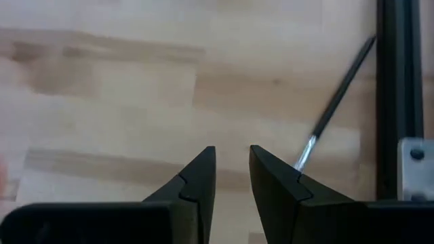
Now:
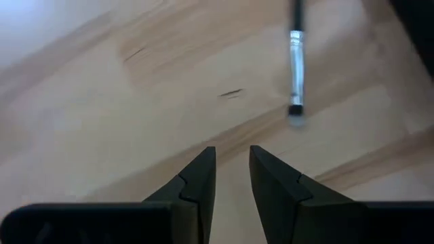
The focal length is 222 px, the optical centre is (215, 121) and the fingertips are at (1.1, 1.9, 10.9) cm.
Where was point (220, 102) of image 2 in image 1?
[241, 150]
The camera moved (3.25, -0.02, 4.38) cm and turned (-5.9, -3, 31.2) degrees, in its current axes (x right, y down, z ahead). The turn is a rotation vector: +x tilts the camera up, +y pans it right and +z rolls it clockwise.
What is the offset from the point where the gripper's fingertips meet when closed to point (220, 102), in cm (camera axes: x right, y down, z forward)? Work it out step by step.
Match in image 1: (241, 150)
Lens distortion: small
With the camera's turn undone = (241, 150) rotated by (5.9, 3, -31.2) degrees = (257, 107)
Parallax in x = 257 - 220 = 37 px
Pixels from centre = 257 - 215 = 42 px
Depth = (focal length · move right - pixels from centre · move ahead) / parallax = (222 · 3.25 - 42 · 4.38) / 37 = (721.5 - 183.96) / 37 = 537.54 / 37 = 14.5 cm
Right of the camera = (x - centre x) · depth / focal length = (220 - 215) · 14.5 / 222 = 0.3 cm
Down from the camera = (y - centre y) · depth / focal length = (102 - 121) · 14.5 / 222 = -1.2 cm
Offset = (right, down, depth) - fingertips = (0.3, -1.2, 14.5) - (1.1, 1.9, 10.9) = (-0.8, -3.1, 3.6) cm
Would the fingertips close on that exact spot? no
